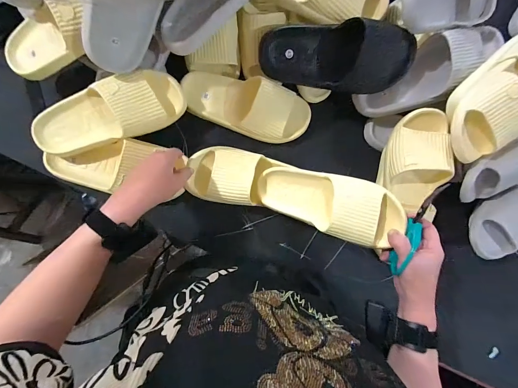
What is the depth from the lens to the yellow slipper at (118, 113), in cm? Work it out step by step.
Edges: (30, 132), (181, 90)
Real size across the view ≈ 26.0 cm
Size in the image = √((181 − 30)² + (132 − 90)²) = 157 px
Focal length ≈ 270 px
Depth = focal length × real size / size in the image = 270 × 26.0 / 157 = 44.7 cm
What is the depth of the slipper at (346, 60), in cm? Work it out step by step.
Edges: (259, 42), (411, 62)
Real size across the view ≈ 27.4 cm
Size in the image = √((411 − 259)² + (62 − 42)²) = 153 px
Depth = focal length × real size / size in the image = 270 × 27.4 / 153 = 48.4 cm
